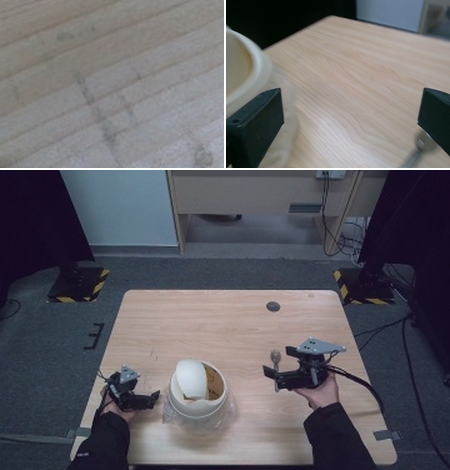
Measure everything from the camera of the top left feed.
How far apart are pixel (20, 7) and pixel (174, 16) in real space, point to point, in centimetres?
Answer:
About 5 centimetres.
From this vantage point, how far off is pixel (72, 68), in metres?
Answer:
Around 0.12 metres.
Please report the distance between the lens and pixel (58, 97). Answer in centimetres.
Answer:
Roughly 12 centimetres from the viewpoint.
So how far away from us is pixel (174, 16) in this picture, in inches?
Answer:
Roughly 5 inches.
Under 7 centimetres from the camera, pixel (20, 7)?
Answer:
No
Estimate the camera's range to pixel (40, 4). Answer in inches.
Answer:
5 inches.
